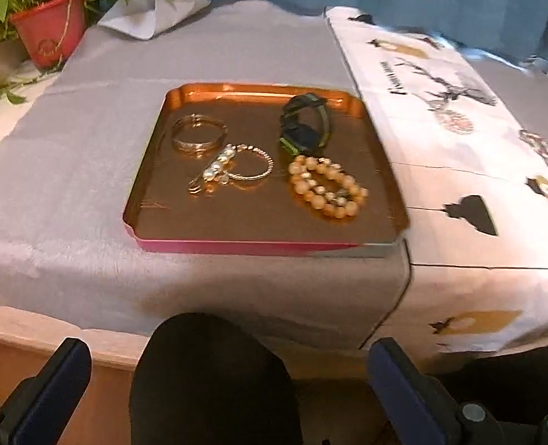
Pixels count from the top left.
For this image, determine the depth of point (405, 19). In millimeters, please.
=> 644 millimeters
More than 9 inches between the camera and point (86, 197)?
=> yes
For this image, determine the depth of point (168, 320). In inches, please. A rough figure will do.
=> 11 inches
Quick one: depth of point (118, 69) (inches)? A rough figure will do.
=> 19 inches
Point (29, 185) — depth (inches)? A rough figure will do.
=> 12 inches
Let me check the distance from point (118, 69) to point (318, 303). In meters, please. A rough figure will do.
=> 0.48 meters
